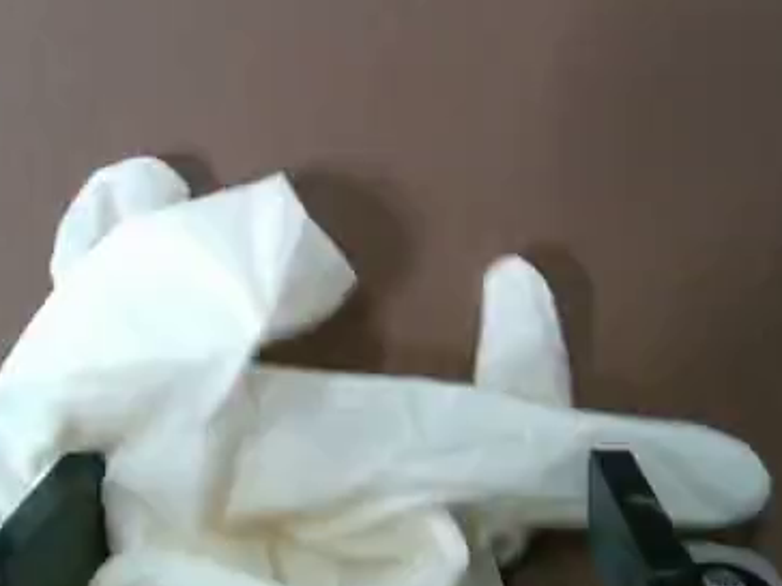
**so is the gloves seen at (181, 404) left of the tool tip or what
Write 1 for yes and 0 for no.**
1

